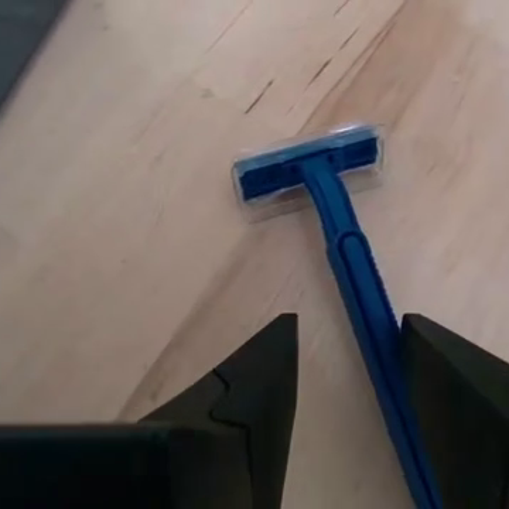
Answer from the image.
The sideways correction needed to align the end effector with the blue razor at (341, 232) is 0.003 m to the left.
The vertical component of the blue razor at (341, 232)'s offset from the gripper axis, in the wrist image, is 0.026 m up.
